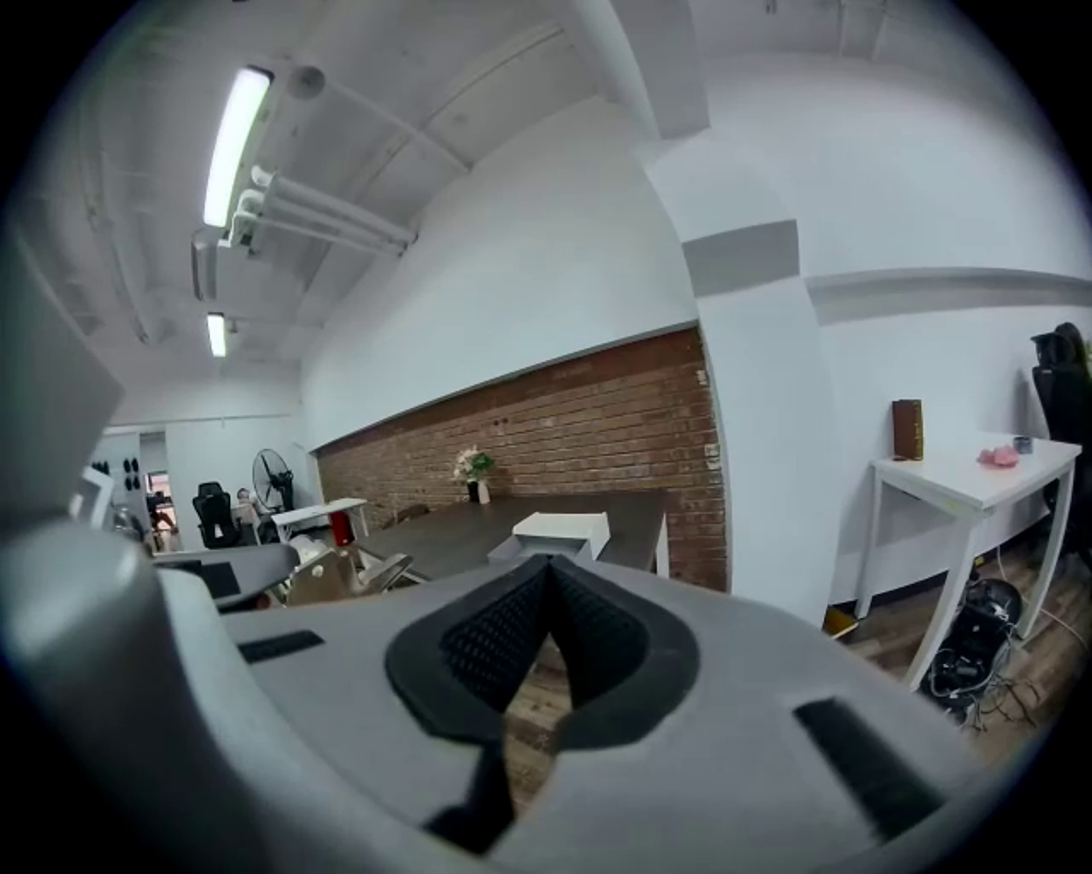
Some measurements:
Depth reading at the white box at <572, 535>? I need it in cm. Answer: about 62.4 cm
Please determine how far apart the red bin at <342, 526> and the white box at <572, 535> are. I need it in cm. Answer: about 382.8 cm
